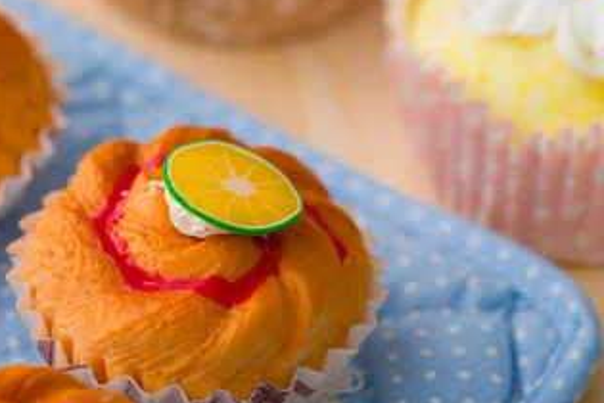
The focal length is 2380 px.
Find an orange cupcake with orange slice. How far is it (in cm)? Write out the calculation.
Pixel: (198, 281)
Edges: (18, 242), (371, 323)
Size in the image = √((371 - 18)² + (323 - 242)²) = 362 px
Real size ≈ 5.6 cm
Distance = focal length · real size / size in the image = 2380 · 5.6 / 362 = 36.8 cm
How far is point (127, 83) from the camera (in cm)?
45.7
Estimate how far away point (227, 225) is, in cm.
36.4
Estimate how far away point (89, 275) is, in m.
0.37
